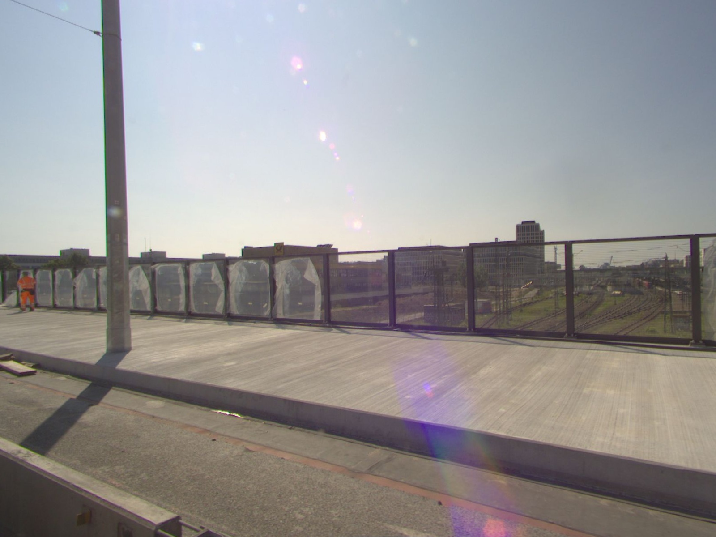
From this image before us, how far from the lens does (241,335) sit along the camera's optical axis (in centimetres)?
1013

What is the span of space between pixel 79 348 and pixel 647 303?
10946mm

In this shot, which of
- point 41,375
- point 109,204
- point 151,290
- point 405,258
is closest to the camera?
point 41,375

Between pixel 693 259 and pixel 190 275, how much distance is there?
1383 cm

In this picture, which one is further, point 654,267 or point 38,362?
point 38,362

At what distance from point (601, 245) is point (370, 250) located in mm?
5138

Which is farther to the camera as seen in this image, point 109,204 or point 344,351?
point 109,204

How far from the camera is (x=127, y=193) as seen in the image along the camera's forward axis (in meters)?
8.99

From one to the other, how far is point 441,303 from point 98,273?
53.0 ft

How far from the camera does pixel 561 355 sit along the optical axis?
6.76 m

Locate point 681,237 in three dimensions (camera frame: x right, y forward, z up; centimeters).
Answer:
(553, 719, 50)

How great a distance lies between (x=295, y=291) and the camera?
12.4 m

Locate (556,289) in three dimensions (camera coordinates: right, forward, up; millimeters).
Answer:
(3887, 8385, -399)

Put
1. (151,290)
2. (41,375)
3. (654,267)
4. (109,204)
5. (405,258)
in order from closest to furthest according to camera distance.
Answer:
(654,267), (41,375), (109,204), (405,258), (151,290)

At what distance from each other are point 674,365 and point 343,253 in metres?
7.49

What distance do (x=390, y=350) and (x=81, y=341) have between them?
7195 mm

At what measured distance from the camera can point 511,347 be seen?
7.57 m

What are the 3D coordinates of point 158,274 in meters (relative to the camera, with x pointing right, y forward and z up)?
(-7.15, 16.31, -0.21)

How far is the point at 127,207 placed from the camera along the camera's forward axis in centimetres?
898

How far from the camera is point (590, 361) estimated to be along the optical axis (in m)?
6.27

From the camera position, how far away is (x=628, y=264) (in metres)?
7.66

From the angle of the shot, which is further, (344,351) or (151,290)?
(151,290)

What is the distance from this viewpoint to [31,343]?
10.1m
